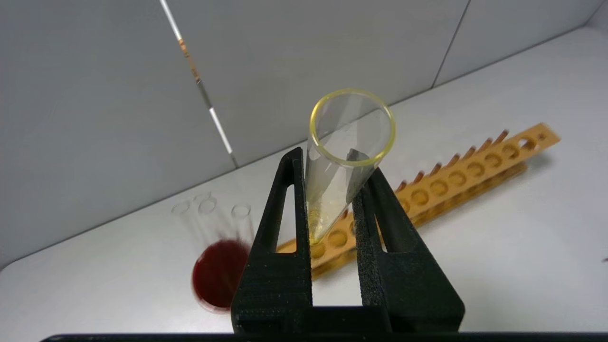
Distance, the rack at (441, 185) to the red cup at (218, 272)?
Approximately 30.6cm.
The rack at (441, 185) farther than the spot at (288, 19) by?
Approximately 5.7cm.
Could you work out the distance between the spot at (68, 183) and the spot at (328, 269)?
Approximately 35.8cm.
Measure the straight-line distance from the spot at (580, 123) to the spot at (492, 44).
Approximately 20.6cm.
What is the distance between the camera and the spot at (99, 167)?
Approximately 39.0cm.
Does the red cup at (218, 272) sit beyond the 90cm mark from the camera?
No.
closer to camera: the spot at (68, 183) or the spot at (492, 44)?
The spot at (68, 183).
